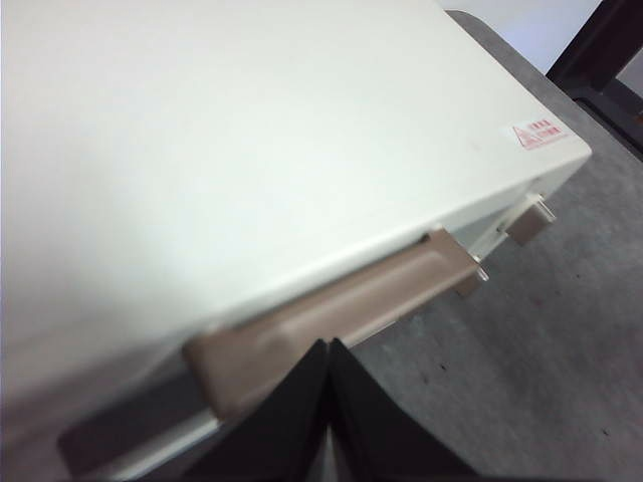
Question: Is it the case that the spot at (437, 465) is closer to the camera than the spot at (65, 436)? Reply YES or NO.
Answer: YES

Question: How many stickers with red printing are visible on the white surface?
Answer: There is one such sticker.

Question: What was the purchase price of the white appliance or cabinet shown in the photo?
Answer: The purchase price cannot be determined from the photo.

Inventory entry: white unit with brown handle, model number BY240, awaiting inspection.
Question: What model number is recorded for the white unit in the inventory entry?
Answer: Model number BY240.

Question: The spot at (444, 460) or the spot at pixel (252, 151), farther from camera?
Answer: the spot at pixel (252, 151)

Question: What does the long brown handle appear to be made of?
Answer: It appears to be plastic.

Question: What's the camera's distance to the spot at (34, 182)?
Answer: 0.150 m

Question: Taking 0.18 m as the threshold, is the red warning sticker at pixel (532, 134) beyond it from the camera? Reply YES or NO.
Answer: YES

